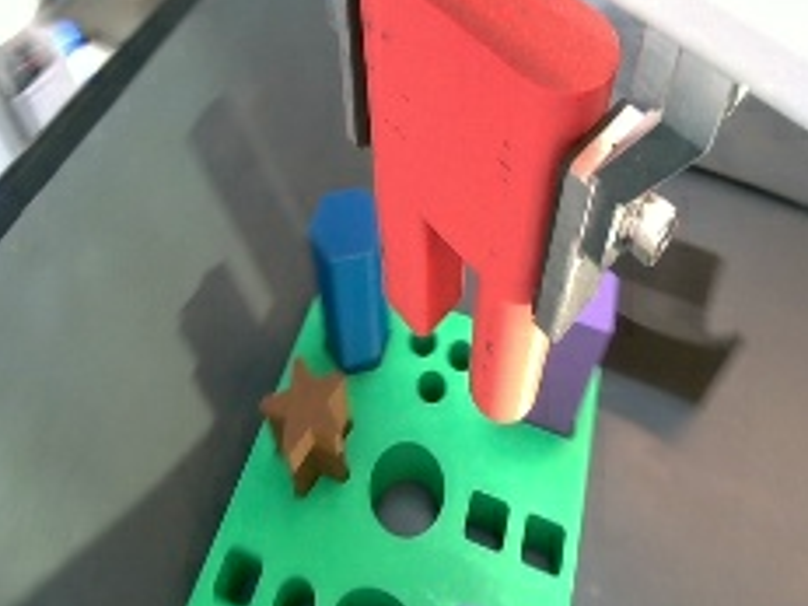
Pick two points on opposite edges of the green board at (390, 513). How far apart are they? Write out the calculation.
Real span ≈ 22.8 cm
Opposite edges: (250, 455), (573, 590)
Apparent span = √((573 − 250)² + (590 − 455)²) = 350 px
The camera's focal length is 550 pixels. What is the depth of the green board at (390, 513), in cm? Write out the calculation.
Depth = focal length × real span / apparent span = 550 × 22.8 / 350 = 35.8 cm
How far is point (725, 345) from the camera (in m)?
0.420
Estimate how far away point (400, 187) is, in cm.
16.0
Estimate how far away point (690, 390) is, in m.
0.463
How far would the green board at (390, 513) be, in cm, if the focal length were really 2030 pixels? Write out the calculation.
Depth = focal length × real span / apparent span = 2030 × 22.8 / 350 = 132.2 cm
